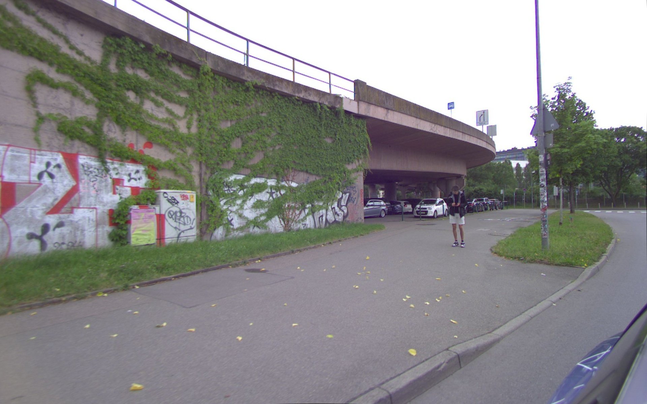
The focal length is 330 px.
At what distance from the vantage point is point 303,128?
14042mm

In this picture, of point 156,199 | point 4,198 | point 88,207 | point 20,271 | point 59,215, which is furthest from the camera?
point 156,199

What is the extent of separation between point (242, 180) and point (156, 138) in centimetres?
320

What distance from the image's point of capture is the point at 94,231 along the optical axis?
7595mm

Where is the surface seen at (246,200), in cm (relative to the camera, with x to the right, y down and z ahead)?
(-255, 9, 1168)

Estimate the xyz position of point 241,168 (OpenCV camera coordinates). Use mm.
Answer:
(-2642, -963, 11343)

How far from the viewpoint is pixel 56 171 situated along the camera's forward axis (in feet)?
22.8

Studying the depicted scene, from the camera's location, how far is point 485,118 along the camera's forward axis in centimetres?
3603

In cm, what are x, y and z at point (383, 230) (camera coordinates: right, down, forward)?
(295, 140, 1519)

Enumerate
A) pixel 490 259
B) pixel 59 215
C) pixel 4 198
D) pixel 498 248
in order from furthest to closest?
pixel 498 248, pixel 490 259, pixel 59 215, pixel 4 198

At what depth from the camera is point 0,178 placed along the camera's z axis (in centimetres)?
611

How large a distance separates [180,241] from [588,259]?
32.8ft

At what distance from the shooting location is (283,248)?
856 cm

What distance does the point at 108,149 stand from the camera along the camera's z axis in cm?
787

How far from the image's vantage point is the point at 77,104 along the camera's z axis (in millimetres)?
7344

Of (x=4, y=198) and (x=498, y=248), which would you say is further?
(x=498, y=248)

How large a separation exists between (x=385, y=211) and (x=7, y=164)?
22920mm

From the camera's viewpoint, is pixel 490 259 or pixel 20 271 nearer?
pixel 20 271

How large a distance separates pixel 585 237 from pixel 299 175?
33.7ft

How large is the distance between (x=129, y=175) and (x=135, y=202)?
0.71 m

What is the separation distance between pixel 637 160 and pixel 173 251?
65935 mm

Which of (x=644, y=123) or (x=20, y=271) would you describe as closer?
(x=20, y=271)

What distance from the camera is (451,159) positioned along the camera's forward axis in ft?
127
